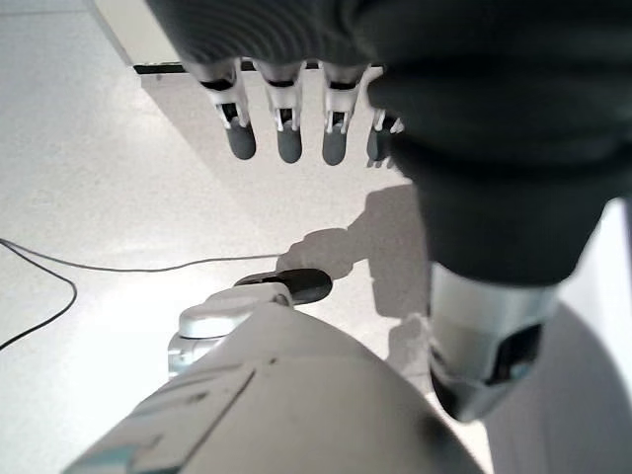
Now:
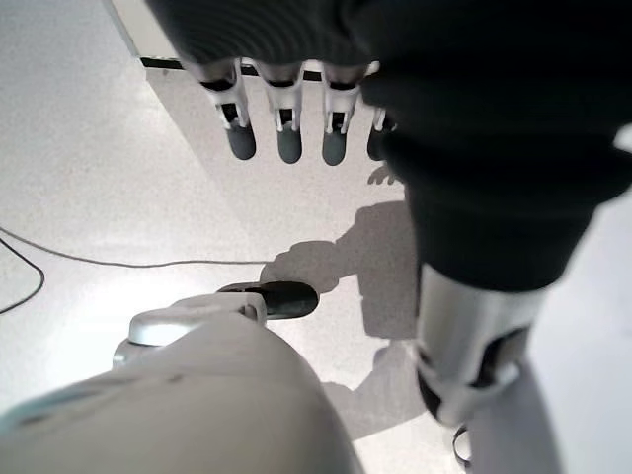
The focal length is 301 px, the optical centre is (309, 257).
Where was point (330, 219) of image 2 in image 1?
[335, 205]
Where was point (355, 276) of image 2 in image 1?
[366, 259]
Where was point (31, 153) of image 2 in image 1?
[40, 171]
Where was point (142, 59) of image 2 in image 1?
[135, 67]
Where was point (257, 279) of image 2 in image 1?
[272, 269]
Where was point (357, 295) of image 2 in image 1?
[369, 275]
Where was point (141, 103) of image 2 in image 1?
[140, 110]
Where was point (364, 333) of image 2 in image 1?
[379, 310]
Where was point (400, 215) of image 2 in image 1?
[405, 196]
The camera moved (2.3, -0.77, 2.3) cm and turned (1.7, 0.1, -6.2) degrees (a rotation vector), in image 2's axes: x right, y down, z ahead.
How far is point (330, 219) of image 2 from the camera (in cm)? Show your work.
Same point in image 1: (335, 205)
Lens distortion: small
Corrected for the turn = (335, 205) rotated by (-1.7, -0.1, 6.2) degrees = (339, 217)
Shift in x = 339 - 330 = 9 px, too small to triangulate
Depth by eye ≈ 65.6 cm
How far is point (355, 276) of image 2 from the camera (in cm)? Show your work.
Same point in image 1: (366, 259)
Lens distortion: small
Corrected for the turn = (366, 259) rotated by (-1.7, -0.1, 6.2) degrees = (364, 274)
Shift in x = 364 - 355 = 9 px, too small to triangulate
Depth by eye ≈ 64.1 cm
